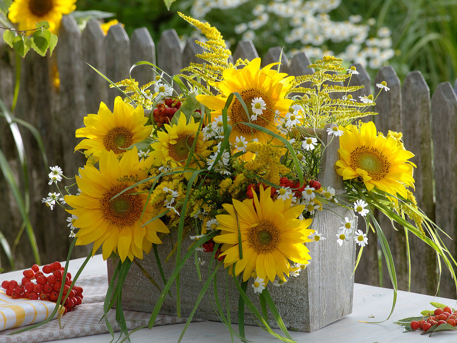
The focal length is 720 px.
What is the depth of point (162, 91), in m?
1.058
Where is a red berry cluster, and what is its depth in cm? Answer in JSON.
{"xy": [165, 111], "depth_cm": 103.4}
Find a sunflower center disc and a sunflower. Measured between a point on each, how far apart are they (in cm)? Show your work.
Sunflower center disc: at (242, 113), depth ≈ 98.7 cm
Sunflower: at (116, 211), depth ≈ 99.2 cm
Gap in the image plane ≈ 21.9 cm
Depth gap = 99.2 - 98.7 = 0.5 cm
Total distance = √(gap in the image plane² + depth gap²) = √(21.9² + 0.5²) = 21.9 cm
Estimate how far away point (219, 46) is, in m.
1.020
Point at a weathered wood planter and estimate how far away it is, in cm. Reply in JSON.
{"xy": [290, 297], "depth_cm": 97.8}
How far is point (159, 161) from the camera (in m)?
0.992
